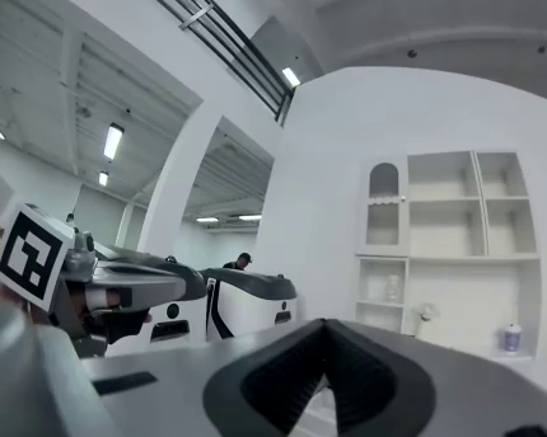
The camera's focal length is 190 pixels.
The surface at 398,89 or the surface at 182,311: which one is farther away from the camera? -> surface at 398,89
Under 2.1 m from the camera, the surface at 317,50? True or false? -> false
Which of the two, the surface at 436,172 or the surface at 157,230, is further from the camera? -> surface at 157,230
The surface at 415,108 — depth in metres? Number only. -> 1.25
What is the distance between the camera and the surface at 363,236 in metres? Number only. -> 0.98
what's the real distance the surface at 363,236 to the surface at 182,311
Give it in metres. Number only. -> 0.93
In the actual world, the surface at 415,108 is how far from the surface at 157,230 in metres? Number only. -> 2.27
